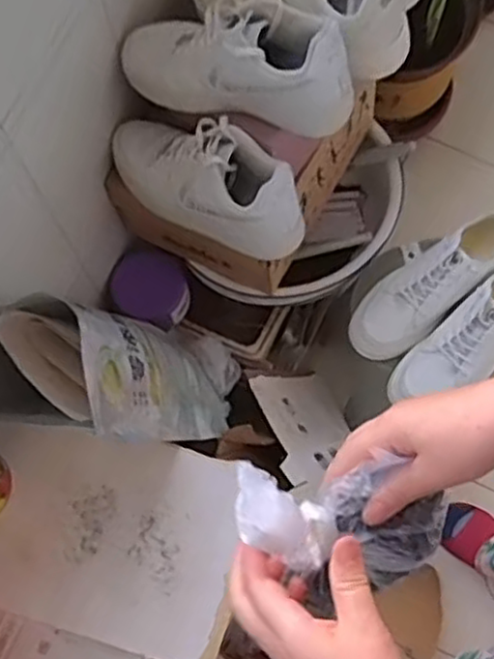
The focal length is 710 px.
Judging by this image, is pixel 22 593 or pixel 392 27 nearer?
pixel 22 593

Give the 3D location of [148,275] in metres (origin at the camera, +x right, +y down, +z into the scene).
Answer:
(-0.151, -0.072, 1.148)

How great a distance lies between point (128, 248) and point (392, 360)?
43.2 cm

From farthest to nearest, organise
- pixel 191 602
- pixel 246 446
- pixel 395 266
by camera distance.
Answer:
1. pixel 395 266
2. pixel 246 446
3. pixel 191 602

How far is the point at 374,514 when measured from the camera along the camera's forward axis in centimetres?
43.9

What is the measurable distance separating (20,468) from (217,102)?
492 millimetres

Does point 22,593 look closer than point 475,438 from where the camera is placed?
No

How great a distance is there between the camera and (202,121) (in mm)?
924

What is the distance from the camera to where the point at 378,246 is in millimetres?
1146

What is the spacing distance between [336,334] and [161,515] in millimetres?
656

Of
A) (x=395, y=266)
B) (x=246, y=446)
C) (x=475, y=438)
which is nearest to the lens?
(x=475, y=438)

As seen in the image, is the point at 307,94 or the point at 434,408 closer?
the point at 434,408

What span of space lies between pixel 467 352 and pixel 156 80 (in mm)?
535

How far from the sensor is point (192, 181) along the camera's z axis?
89.3cm

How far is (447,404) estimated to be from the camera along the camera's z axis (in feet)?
1.386

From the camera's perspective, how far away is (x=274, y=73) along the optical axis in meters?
0.822

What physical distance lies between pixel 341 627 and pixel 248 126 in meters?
0.675

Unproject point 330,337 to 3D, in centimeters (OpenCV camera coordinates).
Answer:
(15.9, 2.4, 137.4)

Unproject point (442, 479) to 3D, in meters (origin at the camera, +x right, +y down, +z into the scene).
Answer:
(0.118, 0.092, 0.417)

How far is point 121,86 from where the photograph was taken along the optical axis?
0.973 metres

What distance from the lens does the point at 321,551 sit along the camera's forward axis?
420 millimetres

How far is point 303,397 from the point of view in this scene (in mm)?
1204

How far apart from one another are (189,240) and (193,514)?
0.392 metres
